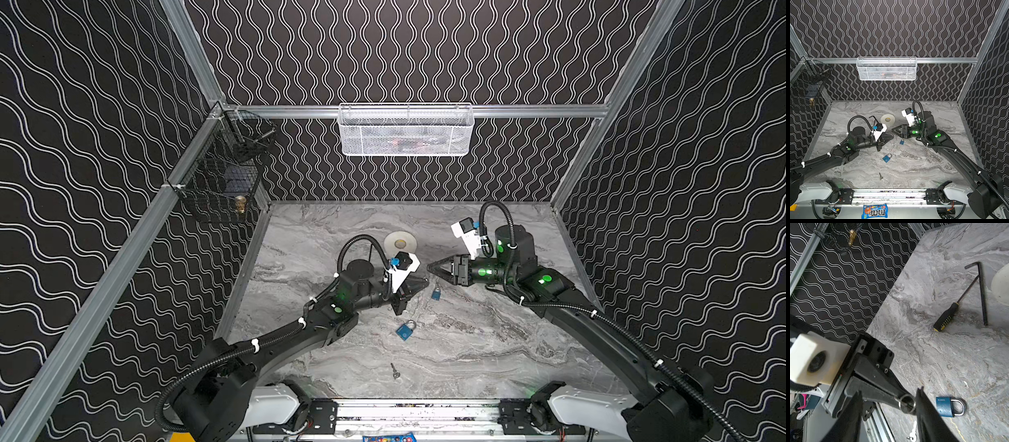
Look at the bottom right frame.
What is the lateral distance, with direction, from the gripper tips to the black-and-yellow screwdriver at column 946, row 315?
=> 17.1 cm to the right
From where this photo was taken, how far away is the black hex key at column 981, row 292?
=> Around 34.1 cm
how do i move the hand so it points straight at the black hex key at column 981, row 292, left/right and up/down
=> 25.2 cm to the right and 0.5 cm up
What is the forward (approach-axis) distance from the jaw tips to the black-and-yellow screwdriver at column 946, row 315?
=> Around 27.6 cm
